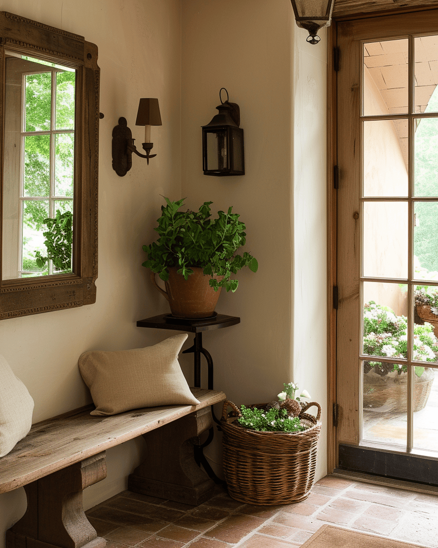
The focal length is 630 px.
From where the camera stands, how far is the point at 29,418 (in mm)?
2436

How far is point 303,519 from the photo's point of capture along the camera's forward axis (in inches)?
116

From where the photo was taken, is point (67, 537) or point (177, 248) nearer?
point (67, 537)

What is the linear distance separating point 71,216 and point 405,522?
205 centimetres

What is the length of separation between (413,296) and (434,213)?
443 millimetres

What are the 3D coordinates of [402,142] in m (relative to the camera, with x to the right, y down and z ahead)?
(0.96, -0.69, 3.33)

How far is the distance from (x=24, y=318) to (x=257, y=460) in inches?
49.9

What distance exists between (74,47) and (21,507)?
78.2 inches

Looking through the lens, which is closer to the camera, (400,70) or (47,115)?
(47,115)

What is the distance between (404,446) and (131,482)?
57.1 inches

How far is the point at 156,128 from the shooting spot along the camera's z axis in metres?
3.37

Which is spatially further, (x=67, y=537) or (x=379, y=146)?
(x=379, y=146)

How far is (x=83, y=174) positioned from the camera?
2.83 meters

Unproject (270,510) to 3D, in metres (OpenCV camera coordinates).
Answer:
(0.25, 1.13, 3.06)

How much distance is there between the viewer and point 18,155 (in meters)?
2.52

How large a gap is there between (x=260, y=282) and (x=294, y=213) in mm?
406

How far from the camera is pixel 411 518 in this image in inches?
116

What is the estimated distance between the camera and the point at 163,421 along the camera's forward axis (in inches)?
108

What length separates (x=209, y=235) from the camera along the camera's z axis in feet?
9.97

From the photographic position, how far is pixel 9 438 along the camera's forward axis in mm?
2272

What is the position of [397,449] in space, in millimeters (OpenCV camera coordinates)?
(954, 938, 3415)
